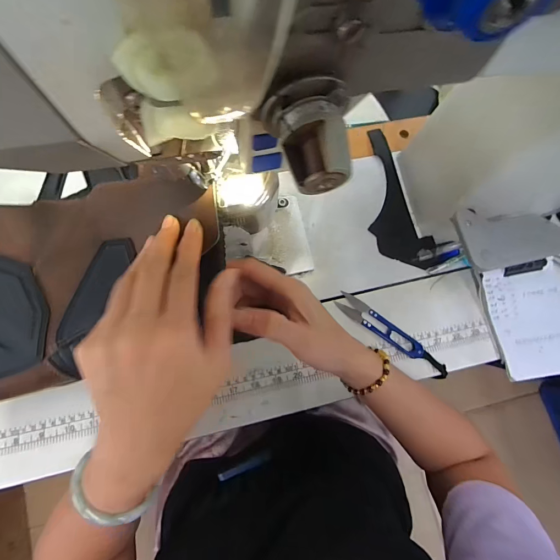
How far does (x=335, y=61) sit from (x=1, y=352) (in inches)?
12.02

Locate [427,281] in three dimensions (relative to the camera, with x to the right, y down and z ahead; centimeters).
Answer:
(19.7, 0.3, 43.5)

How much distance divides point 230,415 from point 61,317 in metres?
0.20

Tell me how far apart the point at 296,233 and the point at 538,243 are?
26.0cm

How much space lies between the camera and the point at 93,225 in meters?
0.26

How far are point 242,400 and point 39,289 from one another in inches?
8.98

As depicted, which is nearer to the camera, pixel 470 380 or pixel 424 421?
pixel 424 421

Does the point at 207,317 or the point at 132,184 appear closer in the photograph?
the point at 207,317

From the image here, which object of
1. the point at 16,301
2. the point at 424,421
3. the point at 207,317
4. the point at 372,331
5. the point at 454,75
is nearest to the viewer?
the point at 454,75

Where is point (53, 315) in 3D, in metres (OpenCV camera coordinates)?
(-0.175, 0.027, 0.251)

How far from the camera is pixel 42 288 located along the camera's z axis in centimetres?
25.3

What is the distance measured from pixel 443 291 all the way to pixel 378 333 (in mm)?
113

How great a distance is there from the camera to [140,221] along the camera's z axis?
9.82 inches

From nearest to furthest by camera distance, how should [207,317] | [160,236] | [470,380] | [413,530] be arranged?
[207,317] < [160,236] < [413,530] < [470,380]

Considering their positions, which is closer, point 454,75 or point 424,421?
point 454,75

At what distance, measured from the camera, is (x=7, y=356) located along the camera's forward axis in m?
0.25

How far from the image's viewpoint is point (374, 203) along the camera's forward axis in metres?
0.44

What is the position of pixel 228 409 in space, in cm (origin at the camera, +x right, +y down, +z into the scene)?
(-5.8, 14.6, 36.8)

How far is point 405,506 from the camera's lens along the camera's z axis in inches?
20.42

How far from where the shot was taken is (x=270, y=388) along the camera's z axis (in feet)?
1.24

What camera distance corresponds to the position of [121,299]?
18.6 centimetres

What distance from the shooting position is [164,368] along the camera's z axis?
0.566 feet

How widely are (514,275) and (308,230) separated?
0.894ft
